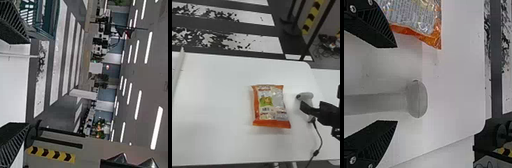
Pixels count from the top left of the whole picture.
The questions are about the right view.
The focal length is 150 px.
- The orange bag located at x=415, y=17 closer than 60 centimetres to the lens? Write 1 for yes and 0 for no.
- 1
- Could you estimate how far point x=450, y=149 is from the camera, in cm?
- It's 44.6 centimetres away.
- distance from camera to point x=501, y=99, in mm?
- The camera is 2125 millimetres from point x=501, y=99.
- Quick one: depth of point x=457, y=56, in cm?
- 42.3 centimetres from the camera.
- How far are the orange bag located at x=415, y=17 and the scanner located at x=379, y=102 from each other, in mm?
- They're about 158 millimetres apart.
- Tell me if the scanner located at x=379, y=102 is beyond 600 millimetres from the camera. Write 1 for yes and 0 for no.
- 0
